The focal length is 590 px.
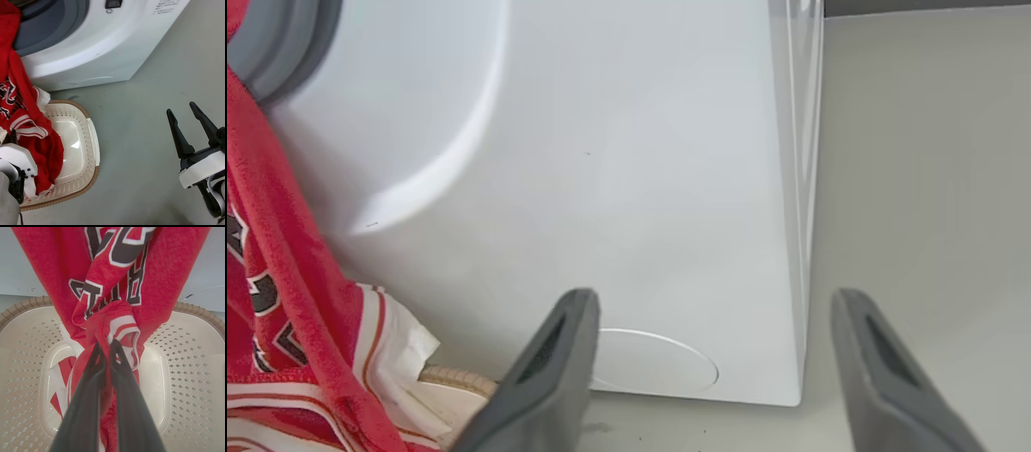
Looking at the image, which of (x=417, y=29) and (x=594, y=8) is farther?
(x=417, y=29)

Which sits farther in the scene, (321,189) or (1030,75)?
(1030,75)

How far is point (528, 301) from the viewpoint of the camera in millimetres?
386

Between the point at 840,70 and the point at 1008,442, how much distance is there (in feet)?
1.624

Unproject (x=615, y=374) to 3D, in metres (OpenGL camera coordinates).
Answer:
(-0.011, -0.114, -0.453)

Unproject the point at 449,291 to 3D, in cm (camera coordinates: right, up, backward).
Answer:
(-11.6, -4.3, -39.8)

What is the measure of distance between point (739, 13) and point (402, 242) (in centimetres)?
24.7

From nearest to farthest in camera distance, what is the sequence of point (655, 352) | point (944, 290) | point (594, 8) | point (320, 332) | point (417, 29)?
point (594, 8) → point (417, 29) → point (320, 332) → point (655, 352) → point (944, 290)

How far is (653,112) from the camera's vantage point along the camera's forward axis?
23.7 centimetres

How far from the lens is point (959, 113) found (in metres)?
0.633

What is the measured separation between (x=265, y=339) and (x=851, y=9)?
771 millimetres

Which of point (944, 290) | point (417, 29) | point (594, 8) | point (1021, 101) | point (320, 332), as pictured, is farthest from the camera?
point (1021, 101)

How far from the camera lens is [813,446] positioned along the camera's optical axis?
442 mm

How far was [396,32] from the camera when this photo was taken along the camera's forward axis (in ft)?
0.877

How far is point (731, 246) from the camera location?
0.965 feet

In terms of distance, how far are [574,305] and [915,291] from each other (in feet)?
1.593

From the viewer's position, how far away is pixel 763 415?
0.469m

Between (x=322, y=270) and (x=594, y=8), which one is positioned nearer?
(x=594, y=8)

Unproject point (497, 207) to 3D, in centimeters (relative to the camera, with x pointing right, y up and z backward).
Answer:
(-6.6, 1.0, -31.0)

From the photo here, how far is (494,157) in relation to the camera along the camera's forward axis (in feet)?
0.919

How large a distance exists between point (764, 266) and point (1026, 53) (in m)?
0.590

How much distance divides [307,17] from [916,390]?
28.0 centimetres

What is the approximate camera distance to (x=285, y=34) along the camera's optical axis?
0.916ft
